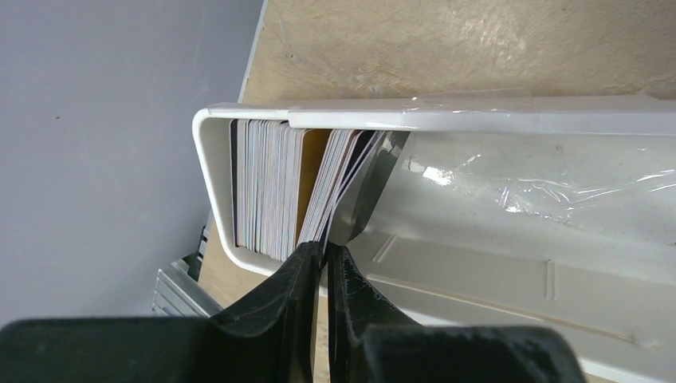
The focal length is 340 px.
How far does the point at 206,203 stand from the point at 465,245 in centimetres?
28.5

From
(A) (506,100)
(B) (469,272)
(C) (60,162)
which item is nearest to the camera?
(A) (506,100)

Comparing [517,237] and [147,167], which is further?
[147,167]

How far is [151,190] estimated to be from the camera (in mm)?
299

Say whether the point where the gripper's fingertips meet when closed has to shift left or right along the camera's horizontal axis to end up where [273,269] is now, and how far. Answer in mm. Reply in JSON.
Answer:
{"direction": "left", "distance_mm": 30}

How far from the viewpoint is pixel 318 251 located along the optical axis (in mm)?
133

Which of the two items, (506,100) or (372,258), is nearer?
(506,100)

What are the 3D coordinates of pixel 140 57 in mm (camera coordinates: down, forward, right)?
(-87, 215, -129)

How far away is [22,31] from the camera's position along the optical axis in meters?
0.162

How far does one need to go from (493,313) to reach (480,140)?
3.28 inches

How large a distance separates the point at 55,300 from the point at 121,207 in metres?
0.099

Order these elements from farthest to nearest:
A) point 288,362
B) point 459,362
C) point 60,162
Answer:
point 60,162 > point 288,362 > point 459,362

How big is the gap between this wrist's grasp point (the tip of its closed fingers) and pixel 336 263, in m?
0.034

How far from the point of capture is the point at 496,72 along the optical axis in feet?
0.524

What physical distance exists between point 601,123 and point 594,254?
100mm

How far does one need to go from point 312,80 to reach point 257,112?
6.6 cm

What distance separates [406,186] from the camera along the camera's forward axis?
203 millimetres

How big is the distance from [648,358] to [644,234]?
5.5 cm

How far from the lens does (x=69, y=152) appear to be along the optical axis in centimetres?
21.8

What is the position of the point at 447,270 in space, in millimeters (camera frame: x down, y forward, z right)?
(41, 185, 56)

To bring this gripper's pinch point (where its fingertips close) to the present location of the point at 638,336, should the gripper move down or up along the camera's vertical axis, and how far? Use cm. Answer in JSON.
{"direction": "down", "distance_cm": 3.2}

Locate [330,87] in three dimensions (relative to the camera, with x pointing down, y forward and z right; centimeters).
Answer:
(-6.4, 20.5, -0.8)

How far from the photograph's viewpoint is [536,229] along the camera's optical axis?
17.5cm

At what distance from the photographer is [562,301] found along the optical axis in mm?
156

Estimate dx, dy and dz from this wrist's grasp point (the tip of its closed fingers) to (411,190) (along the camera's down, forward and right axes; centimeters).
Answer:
(-2.7, 5.3, 4.8)

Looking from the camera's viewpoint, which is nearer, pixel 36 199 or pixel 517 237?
pixel 517 237

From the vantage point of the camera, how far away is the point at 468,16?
157 millimetres
